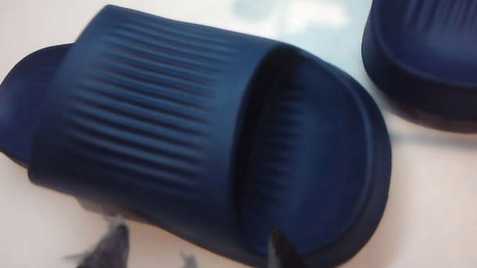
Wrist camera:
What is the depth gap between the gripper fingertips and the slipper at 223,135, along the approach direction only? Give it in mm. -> 52 millimeters.
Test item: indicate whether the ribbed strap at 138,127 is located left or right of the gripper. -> Left.
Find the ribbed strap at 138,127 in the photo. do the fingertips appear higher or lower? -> Lower.
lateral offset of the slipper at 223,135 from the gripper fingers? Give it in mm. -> 6 millimeters right.
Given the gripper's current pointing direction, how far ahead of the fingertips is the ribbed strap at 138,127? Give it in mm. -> 61 millimeters.
